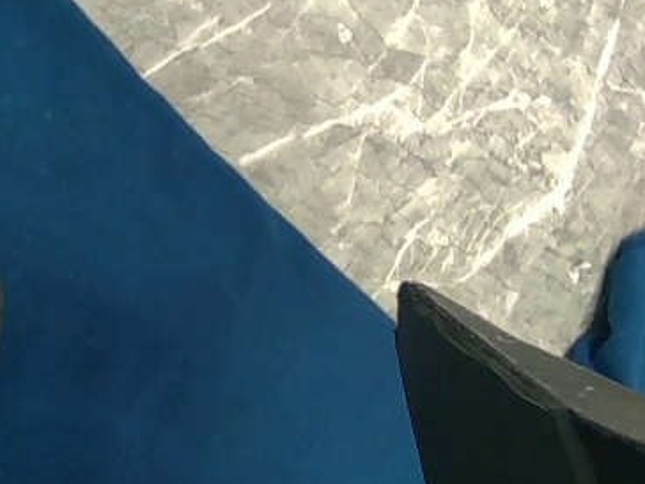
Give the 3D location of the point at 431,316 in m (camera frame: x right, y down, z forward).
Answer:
(0.019, 0.013, 0.129)

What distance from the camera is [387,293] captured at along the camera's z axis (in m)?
0.287

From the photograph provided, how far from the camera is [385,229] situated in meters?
0.284

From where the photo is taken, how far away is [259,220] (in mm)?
246

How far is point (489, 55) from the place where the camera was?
311 mm

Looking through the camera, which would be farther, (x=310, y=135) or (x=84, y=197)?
(x=310, y=135)

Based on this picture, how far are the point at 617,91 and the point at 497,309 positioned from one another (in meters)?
0.132

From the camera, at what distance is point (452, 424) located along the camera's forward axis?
11.7 centimetres

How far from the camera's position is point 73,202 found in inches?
8.08

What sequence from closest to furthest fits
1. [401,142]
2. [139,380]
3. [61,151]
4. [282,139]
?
[61,151] < [139,380] < [282,139] < [401,142]

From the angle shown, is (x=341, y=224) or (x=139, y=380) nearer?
(x=139, y=380)

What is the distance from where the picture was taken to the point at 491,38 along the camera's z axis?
31.0 centimetres

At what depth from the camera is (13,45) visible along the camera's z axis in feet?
0.623

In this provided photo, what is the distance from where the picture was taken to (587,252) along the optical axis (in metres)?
0.364

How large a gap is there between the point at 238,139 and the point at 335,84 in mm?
48

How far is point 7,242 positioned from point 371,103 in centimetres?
14.7

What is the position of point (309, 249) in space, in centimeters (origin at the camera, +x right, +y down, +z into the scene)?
(-0.5, 0.2, 26.0)

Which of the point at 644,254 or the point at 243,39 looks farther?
the point at 644,254

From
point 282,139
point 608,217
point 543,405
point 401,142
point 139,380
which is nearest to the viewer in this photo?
point 543,405

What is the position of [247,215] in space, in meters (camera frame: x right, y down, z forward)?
(-0.027, -0.009, 0.243)

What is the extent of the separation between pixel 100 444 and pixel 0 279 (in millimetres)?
63

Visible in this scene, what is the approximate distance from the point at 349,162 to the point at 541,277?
0.127 m
